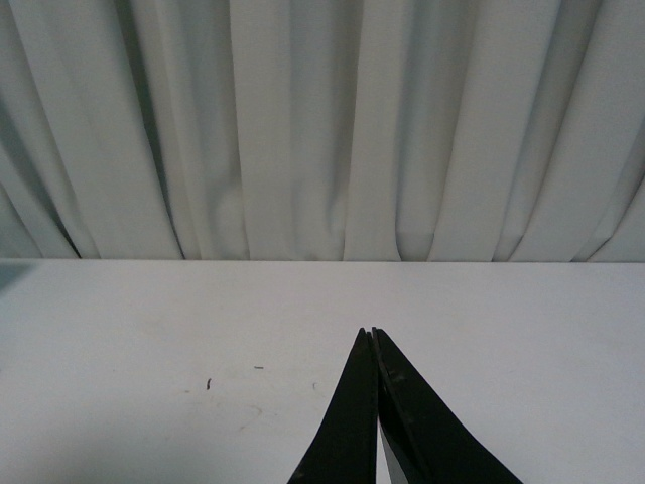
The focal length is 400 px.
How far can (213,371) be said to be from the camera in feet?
1.43

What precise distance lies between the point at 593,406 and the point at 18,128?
739 mm

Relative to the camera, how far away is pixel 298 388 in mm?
413

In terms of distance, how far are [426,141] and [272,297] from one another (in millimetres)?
286

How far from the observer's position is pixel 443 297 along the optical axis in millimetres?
542

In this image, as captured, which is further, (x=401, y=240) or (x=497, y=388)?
(x=401, y=240)

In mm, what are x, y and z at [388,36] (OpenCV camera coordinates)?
(67, -215, 408)

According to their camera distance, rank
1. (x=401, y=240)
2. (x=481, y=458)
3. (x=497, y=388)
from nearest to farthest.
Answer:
(x=481, y=458)
(x=497, y=388)
(x=401, y=240)

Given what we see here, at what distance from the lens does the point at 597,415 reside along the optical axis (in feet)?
1.26

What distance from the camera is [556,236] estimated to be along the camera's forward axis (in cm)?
56.8

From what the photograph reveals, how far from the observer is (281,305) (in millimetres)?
531

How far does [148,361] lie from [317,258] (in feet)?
0.91

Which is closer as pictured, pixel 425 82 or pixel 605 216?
pixel 425 82

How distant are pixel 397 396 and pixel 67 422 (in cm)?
42.5

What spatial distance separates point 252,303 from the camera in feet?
1.75

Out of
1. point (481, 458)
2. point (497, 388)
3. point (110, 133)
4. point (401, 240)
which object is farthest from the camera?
point (401, 240)

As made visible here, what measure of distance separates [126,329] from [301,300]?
22.1 centimetres

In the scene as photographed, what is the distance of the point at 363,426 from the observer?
6.7 cm

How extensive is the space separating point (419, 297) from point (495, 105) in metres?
0.26

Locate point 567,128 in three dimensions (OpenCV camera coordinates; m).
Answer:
(0.289, -0.140, 0.469)

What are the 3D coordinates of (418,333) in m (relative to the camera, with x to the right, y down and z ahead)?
(0.115, 0.104, 0.483)

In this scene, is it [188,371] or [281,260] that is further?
[281,260]

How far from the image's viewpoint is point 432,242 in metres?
0.59
